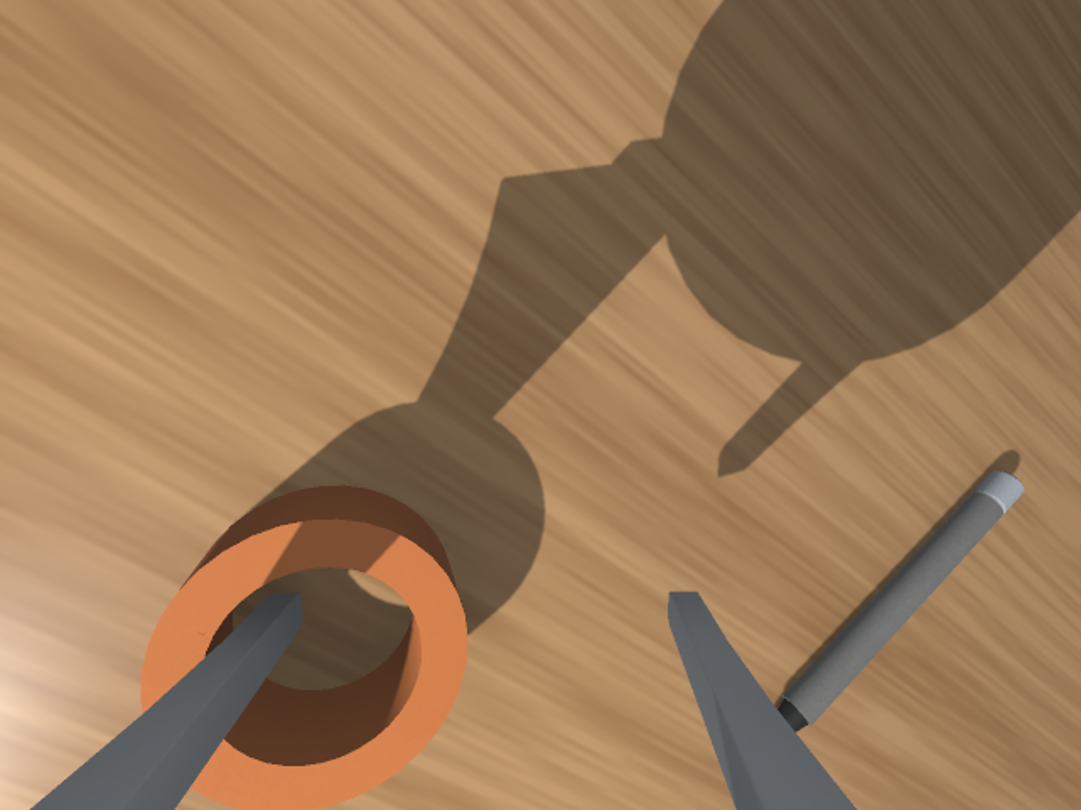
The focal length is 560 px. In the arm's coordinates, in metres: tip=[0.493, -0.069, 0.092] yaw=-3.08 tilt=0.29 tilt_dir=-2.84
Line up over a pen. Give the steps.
Pen: at (898, 601)
Spot straight below the gripper: (473, 572)
Gap right in the image ≈ 0.106 m
Gap up in the image ≈ -0.020 m
Image right, in the arm's axes = (cos(yaw), sin(yaw)) = (cos(-3.08), sin(-3.08)) = (-0.998, -0.062)
Image up, in the arm's axes = (-sin(yaw), cos(yaw)) = (0.062, -0.998)
Move = gap right × image right + gap up × image up = 0.106 × (-0.998, -0.062) + (-0.020) × (0.062, -0.998) = (-0.107, 0.013) m
Target = tip + move = (0.493, -0.069) + (-0.107, 0.013) = (0.386, -0.056) m
Length of the move = √((-0.107)² + 0.013²) = 0.108 m
Already lined up (within 0.02 m)? 0.108 ≥ 0.02, so no
